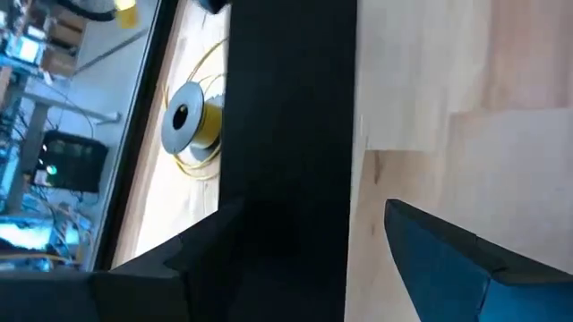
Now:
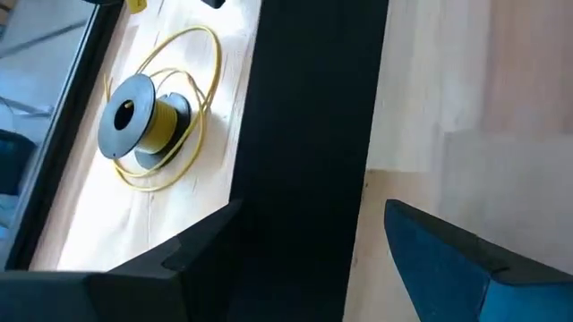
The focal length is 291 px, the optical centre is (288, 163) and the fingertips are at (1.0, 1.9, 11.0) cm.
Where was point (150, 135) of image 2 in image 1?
[202, 132]
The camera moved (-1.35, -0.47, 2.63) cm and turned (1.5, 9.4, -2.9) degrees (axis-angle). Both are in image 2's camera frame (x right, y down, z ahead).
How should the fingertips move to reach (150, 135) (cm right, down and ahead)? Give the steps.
Match in image 1: (202, 132)
Lens distortion: small
Corrected for the turn = (202, 132) rotated by (-1.5, -9.4, 2.9) degrees = (149, 132)
Shift in y = 132 − 135 = -3 px, too small to triangulate
Depth by eye ≈ 20.7 cm
Right of the camera = (x − centre x) × depth ÷ focal length = (150 − 288) × 20.7 ÷ 291 = -9.8 cm
Down from the camera = (y − centre y) × depth ÷ focal length = (135 − 163) × 20.7 ÷ 291 = -2.0 cm
Offset = (right, down, depth) − fingertips = (-9.8, -2.0, 20.7) − (1.0, 1.9, 11.0) = (-10.8, -3.9, 9.7) cm
Between the fingers? no
